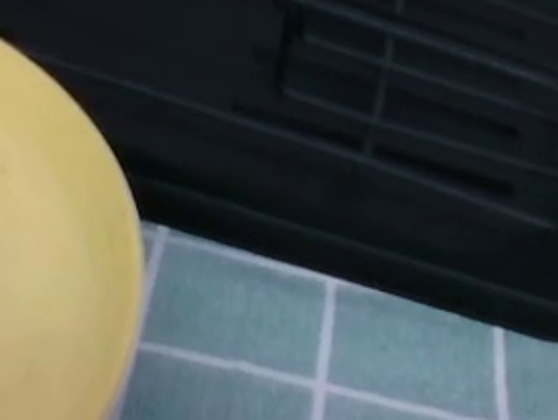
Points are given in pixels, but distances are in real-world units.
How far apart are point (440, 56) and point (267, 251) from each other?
116mm

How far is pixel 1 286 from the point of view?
0.910 feet

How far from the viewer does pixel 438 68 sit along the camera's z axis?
1.330 feet

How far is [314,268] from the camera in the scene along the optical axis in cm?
33.1

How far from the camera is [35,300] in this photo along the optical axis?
10.81 inches

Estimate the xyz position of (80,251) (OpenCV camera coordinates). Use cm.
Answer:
(-4.4, 0.9, 27.6)

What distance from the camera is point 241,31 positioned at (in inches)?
15.56

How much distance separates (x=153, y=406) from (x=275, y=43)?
0.485ft

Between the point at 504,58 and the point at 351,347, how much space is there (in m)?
0.15

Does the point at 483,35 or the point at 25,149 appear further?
the point at 483,35

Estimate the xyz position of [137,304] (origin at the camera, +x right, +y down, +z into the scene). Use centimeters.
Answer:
(-2.9, 2.0, 25.5)

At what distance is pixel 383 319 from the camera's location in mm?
325

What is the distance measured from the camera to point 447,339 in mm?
325

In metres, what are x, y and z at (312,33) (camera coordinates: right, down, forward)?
(0.011, -0.058, 0.402)

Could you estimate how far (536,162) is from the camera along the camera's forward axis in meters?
0.38

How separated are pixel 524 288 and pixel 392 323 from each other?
0.128 feet

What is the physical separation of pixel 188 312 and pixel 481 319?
3.16 inches

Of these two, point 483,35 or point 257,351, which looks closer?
point 257,351

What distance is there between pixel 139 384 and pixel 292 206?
71 mm

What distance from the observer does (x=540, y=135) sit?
390mm
